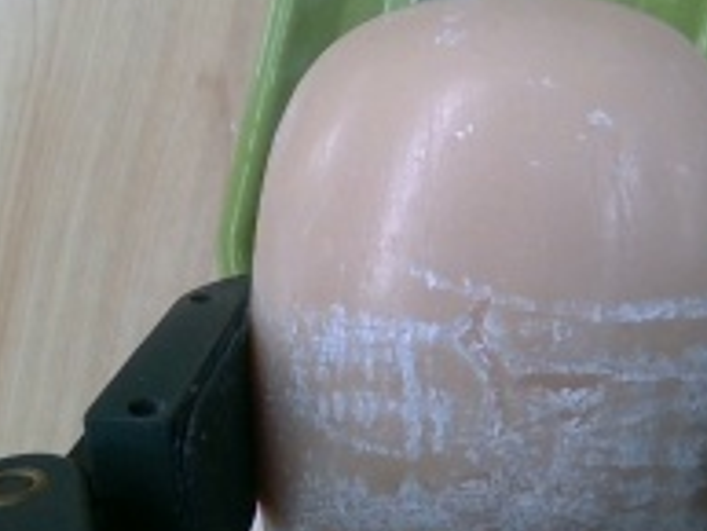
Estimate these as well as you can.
> Tell me the distance between the camera and the point at <390, 514>. A rough figure will do.
7 centimeters
> what depth is the point at <617, 331> at
A rough figure will do.
6 centimeters
> Need the closer of the point at <130, 173> and the point at <514, 23> to the camera.
The point at <514, 23>
> Camera distance of the point at <580, 221>? A rough figure will do.
6 centimeters
> What's the range from the camera to the point at <404, 499>? A rough figure will do.
7 centimeters
> how far away is the point at <97, 192> from the camera in this shot
A rough figure will do.
22 centimeters
